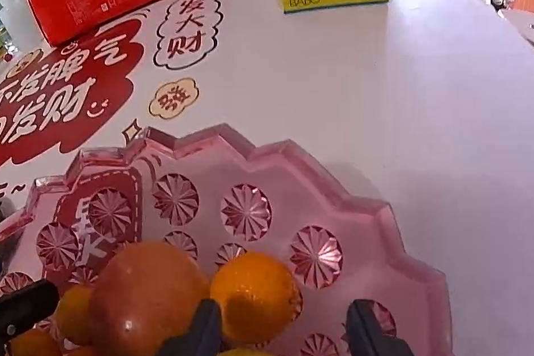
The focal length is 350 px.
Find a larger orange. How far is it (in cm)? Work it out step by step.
Pixel: (255, 291)
Edge pixels: (241, 254), (270, 339)
Apparent span = √((270 - 241)² + (339 - 254)²) = 90 px
Actual span ≈ 3.9 cm
Distance from the camera = focal length · actual span / apparent span = 350 · 3.9 / 90 = 15.2 cm
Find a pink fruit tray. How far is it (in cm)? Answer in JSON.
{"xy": [211, 194], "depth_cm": 17.9}
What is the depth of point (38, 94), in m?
0.356
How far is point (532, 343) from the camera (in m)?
0.158
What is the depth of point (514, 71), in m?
0.274
